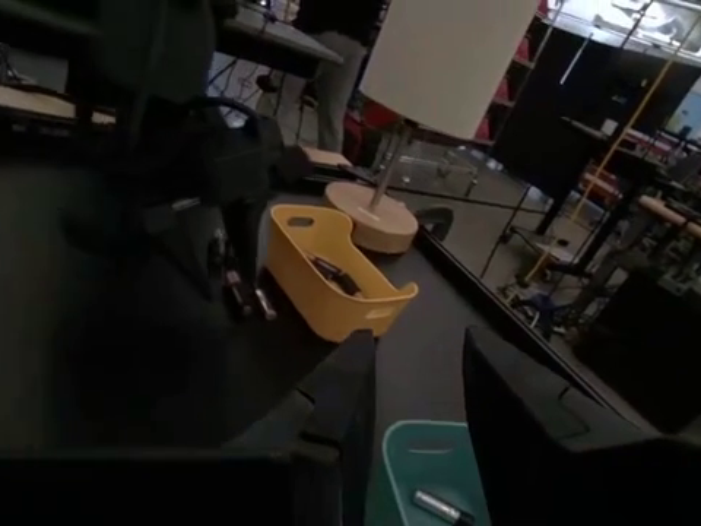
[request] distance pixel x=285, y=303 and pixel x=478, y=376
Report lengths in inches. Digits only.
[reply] 14.7
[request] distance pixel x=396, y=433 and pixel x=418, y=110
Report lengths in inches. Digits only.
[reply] 15.0
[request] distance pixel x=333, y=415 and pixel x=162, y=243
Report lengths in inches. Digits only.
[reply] 12.1
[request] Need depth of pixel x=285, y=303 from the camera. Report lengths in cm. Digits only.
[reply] 45.0
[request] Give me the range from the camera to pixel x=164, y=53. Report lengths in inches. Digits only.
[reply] 10.1
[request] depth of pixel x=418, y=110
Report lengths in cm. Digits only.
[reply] 54.3
